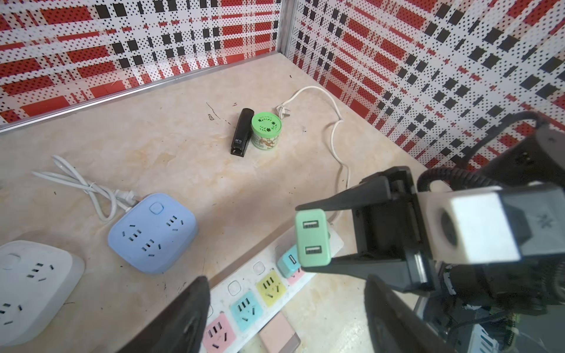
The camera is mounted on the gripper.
Operator: Is it a mistake to try to cover the green-lidded jar with a cloth cut exactly to the outline of the green plug?
Robot: yes
Operator: When resizing the outline of the green-lidded jar to match the green plug, would a scale factor below 1 be an error?
Robot: no
Operator: Which of the green plug or the white power strip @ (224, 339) could the wrist camera touch with a longer straight move?
Robot: the white power strip
Operator: To keep a tool well away from the green plug, on which side of the white power strip should it wait, right or left in the image?
Robot: left
Operator: Answer true or false: the green plug is to the left of the white power strip.
Robot: false
